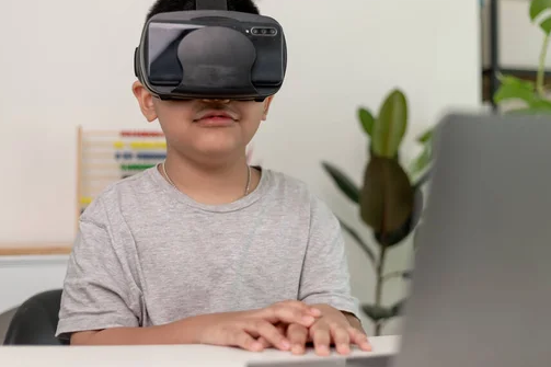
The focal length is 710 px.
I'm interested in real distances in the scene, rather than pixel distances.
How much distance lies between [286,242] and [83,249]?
34cm

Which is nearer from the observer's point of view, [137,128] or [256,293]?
[256,293]

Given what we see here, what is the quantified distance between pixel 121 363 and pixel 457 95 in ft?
8.55

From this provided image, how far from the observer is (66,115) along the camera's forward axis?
254 centimetres

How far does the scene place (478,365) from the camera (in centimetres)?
43

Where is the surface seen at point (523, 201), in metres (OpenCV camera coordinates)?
(0.14, 0.01, 0.39)

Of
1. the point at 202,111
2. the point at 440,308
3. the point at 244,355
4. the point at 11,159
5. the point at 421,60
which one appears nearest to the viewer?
the point at 440,308

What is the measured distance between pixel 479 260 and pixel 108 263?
33.4 inches

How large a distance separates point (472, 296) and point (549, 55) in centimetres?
299

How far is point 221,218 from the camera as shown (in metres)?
1.22

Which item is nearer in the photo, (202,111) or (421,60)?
(202,111)

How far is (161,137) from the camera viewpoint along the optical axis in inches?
102

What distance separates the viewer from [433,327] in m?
0.40

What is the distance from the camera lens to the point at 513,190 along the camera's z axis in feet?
1.26

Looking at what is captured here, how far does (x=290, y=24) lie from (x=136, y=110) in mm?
700

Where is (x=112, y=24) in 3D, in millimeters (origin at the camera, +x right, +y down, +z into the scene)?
(-595, -580, 2582)

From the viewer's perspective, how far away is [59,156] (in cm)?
254

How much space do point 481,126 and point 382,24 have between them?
2.65 m

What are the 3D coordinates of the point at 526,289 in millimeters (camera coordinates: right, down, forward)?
(148, 63, 414)

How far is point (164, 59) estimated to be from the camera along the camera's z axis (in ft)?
3.14

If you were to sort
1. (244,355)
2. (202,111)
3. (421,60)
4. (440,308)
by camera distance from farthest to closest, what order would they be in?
(421,60), (202,111), (244,355), (440,308)

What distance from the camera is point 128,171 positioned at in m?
2.56

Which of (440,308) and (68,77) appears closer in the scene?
(440,308)
